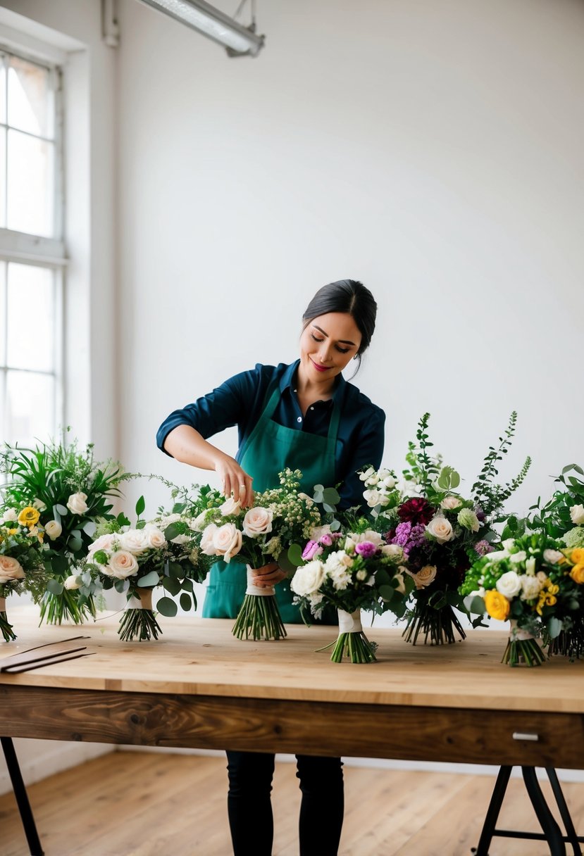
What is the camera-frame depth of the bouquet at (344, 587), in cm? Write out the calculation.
Opposite edges: (351, 532), (352, 663)
Actual span across the view ~ 32.3 cm
Apparent span = sqrt((352 - 351)**2 + (663 - 532)**2) = 131 px
Focal length ~ 960 px
Depth = focal length * actual span / apparent span = 960 * 32.3 / 131 = 236.7 cm
